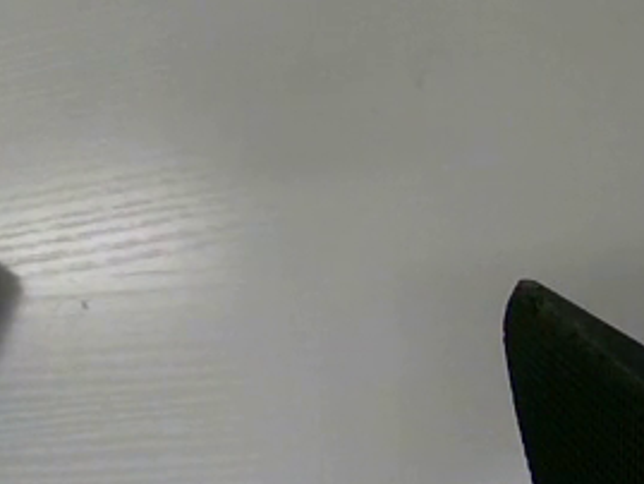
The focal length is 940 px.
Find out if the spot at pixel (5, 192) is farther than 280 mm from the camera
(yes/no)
yes
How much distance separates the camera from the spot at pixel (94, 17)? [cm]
roughly 35.5 cm
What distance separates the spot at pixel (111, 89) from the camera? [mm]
roughly 355 mm
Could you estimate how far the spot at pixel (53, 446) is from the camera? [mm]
roughly 358 mm
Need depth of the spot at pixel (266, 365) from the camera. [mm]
roughly 349 mm
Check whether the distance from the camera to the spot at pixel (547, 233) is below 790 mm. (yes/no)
yes
